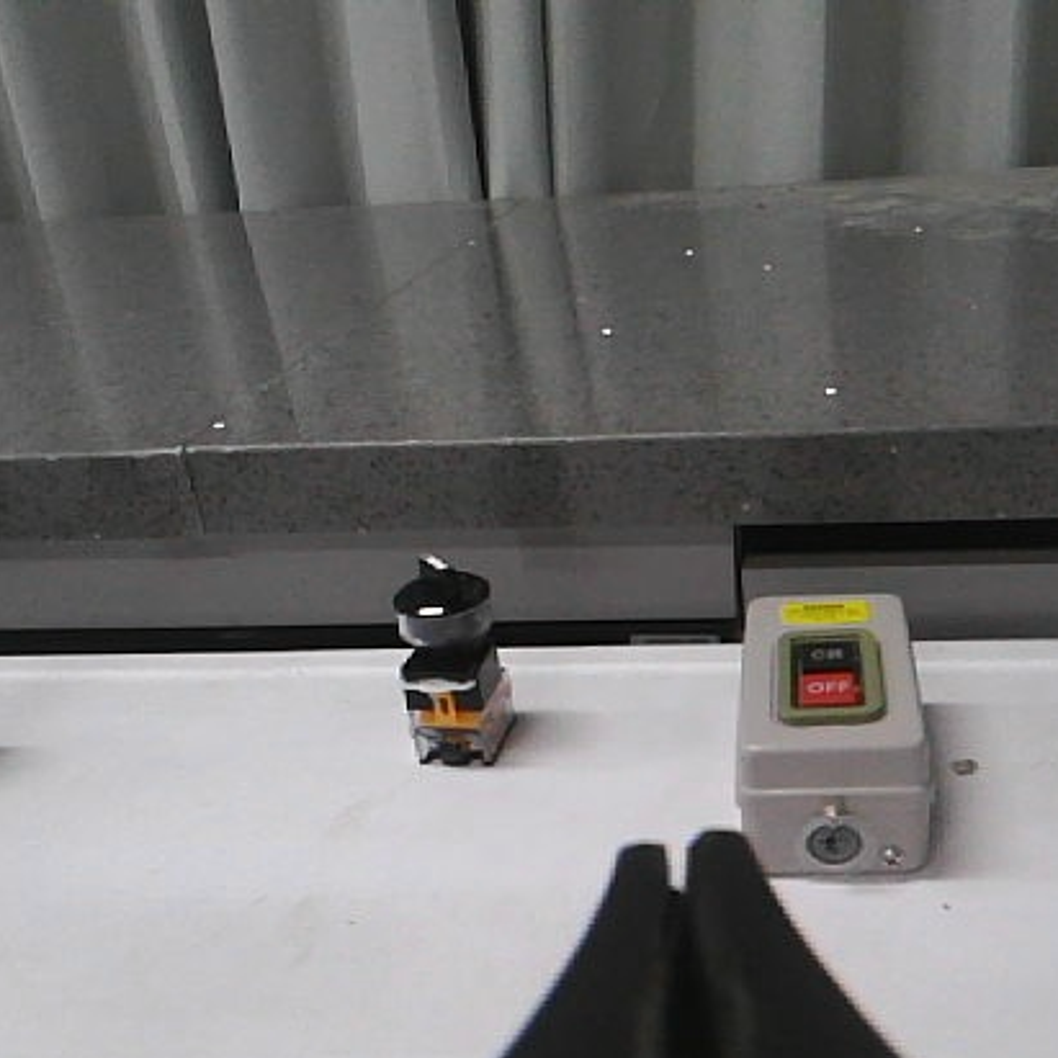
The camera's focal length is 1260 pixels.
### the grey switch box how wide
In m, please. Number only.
0.057

